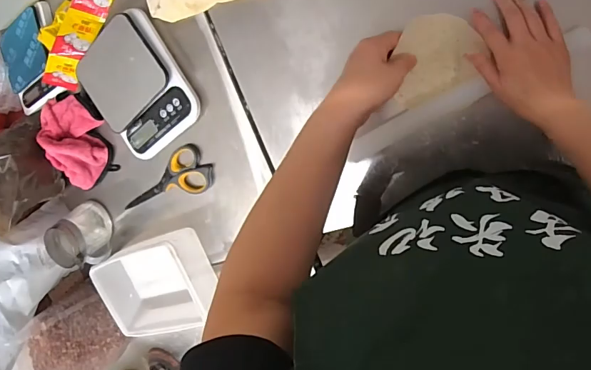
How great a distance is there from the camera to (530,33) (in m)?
0.388

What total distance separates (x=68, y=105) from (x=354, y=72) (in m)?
0.494

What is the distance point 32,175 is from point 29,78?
0.168m

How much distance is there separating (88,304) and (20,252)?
0.164 meters

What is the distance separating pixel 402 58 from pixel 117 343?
69.6cm

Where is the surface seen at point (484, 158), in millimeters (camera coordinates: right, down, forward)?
(221, -39, 490)

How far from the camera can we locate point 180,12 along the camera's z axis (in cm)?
53.2

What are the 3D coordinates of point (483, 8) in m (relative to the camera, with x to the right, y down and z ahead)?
(0.197, -0.210, 0.432)

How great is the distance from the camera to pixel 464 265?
0.262 m

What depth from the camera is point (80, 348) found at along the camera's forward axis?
673mm

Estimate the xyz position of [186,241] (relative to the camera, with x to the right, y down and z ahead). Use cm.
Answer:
(-16.6, 8.1, 65.1)

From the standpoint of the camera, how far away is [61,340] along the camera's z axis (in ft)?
2.100

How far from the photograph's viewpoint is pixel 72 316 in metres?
0.677

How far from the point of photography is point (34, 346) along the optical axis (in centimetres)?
68.4

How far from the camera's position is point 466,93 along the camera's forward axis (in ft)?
1.553

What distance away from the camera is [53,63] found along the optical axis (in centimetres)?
59.1
